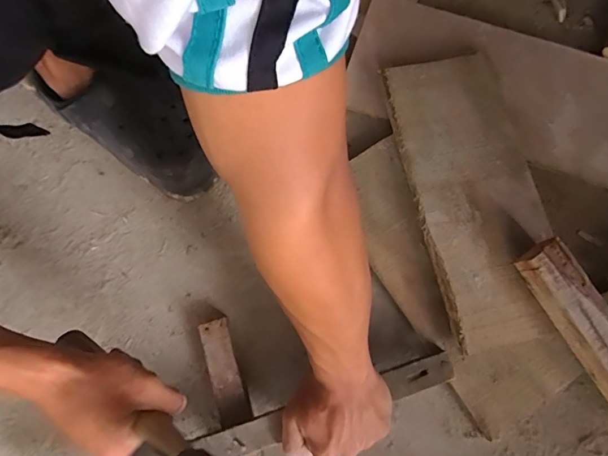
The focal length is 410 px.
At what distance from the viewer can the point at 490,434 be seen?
1.430ft

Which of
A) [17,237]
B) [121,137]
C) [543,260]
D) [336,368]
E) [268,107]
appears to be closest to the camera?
[268,107]

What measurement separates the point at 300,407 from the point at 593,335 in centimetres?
30.0

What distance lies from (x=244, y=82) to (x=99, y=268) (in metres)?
0.443

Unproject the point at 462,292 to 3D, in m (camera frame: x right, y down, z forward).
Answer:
(0.175, 0.071, 0.442)

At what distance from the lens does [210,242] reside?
52.5cm

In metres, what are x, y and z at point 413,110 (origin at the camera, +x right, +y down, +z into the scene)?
(0.133, -0.143, 0.494)

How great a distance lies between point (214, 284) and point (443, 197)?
0.291 m

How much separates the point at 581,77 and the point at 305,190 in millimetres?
515

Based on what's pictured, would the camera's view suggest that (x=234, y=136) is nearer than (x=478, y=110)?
Yes

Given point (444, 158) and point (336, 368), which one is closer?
point (336, 368)

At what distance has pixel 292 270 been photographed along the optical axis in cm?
22.3

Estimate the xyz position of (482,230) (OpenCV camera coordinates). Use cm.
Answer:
(20.5, 0.3, 46.1)

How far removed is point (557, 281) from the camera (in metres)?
0.398

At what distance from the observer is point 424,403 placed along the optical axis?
45.5 cm

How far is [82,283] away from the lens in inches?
20.69

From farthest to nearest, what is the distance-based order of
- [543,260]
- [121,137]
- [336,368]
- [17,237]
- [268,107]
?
[17,237]
[121,137]
[543,260]
[336,368]
[268,107]

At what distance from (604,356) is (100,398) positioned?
454 millimetres

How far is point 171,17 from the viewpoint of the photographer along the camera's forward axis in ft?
0.438

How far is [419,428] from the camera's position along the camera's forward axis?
1.485 feet

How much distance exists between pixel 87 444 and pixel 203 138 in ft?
0.909

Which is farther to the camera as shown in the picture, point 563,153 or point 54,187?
point 54,187

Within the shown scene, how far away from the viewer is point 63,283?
1.739ft
